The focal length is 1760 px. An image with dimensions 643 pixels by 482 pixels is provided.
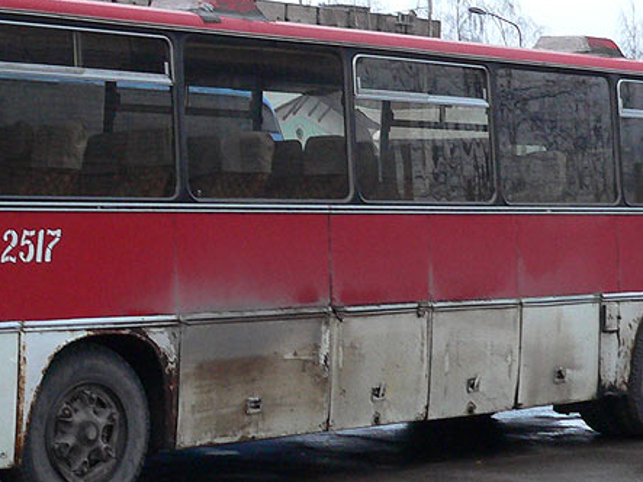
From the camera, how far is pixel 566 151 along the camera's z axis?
553 inches

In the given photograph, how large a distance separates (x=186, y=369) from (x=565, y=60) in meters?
4.94

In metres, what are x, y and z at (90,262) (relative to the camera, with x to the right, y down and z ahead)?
(-1.35, 0.12, 10.23)

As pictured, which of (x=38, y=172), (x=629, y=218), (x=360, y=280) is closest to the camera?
(x=38, y=172)

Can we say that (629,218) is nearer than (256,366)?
No

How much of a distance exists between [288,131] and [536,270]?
2.83 meters

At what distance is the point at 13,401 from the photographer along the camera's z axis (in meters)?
9.78

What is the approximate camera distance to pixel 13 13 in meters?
9.87

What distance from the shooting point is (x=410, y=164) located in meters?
12.5

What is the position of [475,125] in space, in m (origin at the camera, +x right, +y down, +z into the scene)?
(1.14, -0.86, 13.15)

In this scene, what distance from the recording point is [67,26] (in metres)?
10.2

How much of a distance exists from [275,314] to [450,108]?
2452 mm

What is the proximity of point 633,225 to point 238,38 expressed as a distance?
461 centimetres

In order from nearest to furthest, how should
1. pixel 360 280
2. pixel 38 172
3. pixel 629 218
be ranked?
pixel 38 172 → pixel 360 280 → pixel 629 218

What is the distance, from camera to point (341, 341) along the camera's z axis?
467 inches

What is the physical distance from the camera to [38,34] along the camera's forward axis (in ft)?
32.9

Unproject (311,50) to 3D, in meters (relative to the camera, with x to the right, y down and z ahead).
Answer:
(-0.07, -1.29, 11.84)

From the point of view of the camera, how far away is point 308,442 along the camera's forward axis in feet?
48.0

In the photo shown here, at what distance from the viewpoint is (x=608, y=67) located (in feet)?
47.9

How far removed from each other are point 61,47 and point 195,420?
96.1 inches

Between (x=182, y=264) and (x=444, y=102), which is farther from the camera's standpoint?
(x=444, y=102)

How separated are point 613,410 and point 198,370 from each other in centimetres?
509

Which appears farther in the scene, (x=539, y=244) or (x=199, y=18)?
(x=539, y=244)
